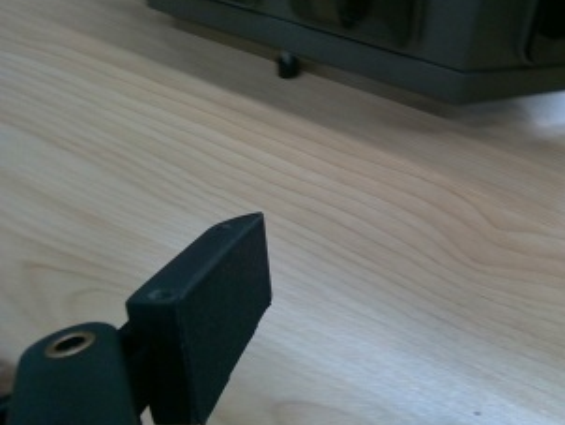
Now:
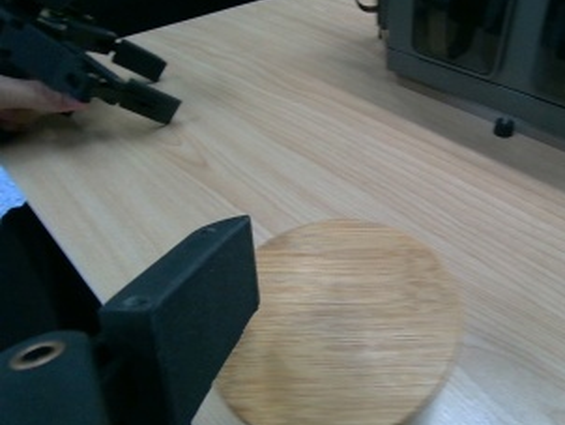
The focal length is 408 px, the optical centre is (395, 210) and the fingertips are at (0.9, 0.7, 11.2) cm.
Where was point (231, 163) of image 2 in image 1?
out of view
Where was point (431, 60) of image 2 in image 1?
out of view
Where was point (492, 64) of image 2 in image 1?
out of view
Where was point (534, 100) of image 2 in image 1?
[302, 29]
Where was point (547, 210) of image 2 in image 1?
[323, 159]
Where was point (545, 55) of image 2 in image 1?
out of view
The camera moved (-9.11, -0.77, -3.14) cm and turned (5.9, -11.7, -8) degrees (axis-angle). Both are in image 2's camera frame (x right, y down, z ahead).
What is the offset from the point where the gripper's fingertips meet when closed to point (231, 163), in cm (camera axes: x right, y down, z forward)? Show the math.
In image 1: out of view, so can't triangulate
Depth ≈ 30.1 cm
Right of the camera = (x - centre x) · depth / focal length = (231 - 395) · 30.1 / 408 = -12.1 cm
Down from the camera = (y - centre y) · depth / focal length = (163 - 210) · 30.1 / 408 = -3.5 cm
From the fingertips = (right, down, depth) - fingertips = (-12.1, -3.5, 30.1) - (0.9, 0.7, 11.2) = (-13.0, -4.2, 18.9) cm
Between the fingers? no
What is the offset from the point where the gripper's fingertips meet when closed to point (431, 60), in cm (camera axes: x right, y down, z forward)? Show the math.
In image 1: out of view, so can't triangulate
Depth ≈ 33.9 cm
Right of the camera = (x - centre x) · depth / focal length = (431 - 395) · 33.9 / 408 = 3.0 cm
Down from the camera = (y - centre y) · depth / focal length = (60 - 210) · 33.9 / 408 = -12.5 cm
From the fingertips = (right, down, depth) - fingertips = (3.0, -12.5, 33.9) - (0.9, 0.7, 11.2) = (2.1, -13.2, 22.7) cm
Between the fingers? no
